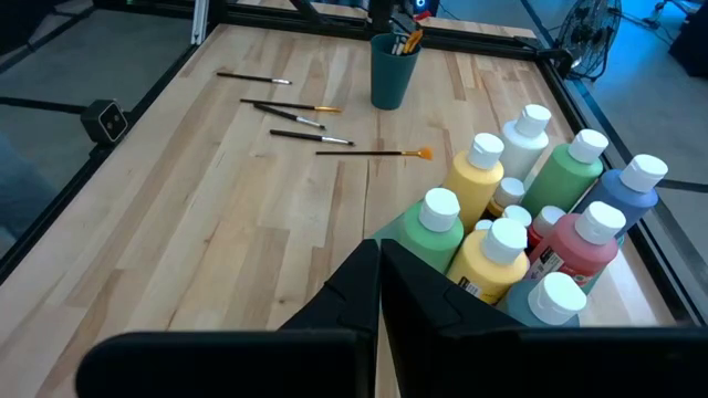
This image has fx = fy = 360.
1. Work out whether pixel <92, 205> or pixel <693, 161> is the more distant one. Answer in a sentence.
It's pixel <693, 161>.
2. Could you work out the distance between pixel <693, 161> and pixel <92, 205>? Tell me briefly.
About 278.6 centimetres, straight-line.
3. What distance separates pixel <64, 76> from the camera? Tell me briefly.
202.2 centimetres or so.
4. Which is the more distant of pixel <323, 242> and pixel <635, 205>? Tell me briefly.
Probably pixel <323, 242>.
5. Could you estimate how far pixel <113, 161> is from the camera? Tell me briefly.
Maybe 48.7 centimetres.
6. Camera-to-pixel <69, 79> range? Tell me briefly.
Roughly 201.7 centimetres.
